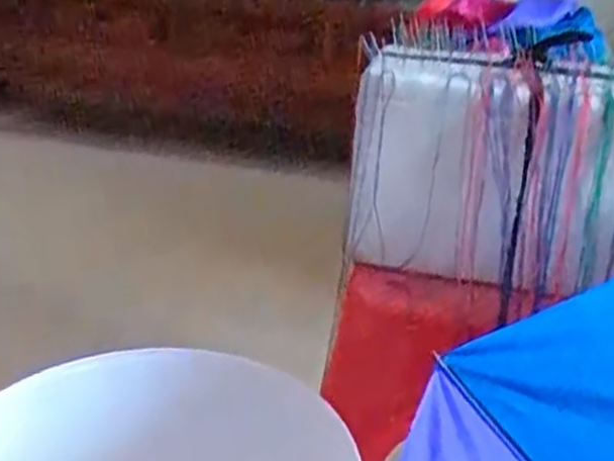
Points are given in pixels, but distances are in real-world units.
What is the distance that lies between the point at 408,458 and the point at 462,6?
1.029m

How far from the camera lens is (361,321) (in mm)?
680

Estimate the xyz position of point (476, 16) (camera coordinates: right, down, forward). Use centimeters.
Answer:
(28.5, -36.0, 129.2)

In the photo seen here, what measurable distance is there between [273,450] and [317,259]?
0.912m

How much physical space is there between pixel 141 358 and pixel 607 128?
423 mm

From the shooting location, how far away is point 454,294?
653mm

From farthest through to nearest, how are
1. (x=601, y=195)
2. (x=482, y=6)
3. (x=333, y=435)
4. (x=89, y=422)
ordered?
(x=482, y=6) → (x=333, y=435) → (x=89, y=422) → (x=601, y=195)

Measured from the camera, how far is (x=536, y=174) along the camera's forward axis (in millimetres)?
611

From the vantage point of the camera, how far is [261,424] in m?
0.722

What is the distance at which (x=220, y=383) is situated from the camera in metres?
0.692

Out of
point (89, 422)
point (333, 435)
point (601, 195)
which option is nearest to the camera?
point (601, 195)

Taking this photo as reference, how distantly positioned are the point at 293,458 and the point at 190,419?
0.113 metres

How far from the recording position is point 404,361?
26.27 inches

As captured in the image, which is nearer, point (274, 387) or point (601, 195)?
point (601, 195)

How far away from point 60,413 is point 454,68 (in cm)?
44.0

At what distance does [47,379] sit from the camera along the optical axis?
24.80 inches

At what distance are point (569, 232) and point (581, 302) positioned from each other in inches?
5.35

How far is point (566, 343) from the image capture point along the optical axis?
48.2cm

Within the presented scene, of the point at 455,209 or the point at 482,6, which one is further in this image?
the point at 482,6

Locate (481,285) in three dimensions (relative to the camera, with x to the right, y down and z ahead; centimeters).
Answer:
(14.7, 4.7, 64.8)

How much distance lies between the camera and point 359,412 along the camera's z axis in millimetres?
681

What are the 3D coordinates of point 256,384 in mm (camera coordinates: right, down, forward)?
(-46, 140, 704)

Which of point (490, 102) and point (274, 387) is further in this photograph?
point (274, 387)
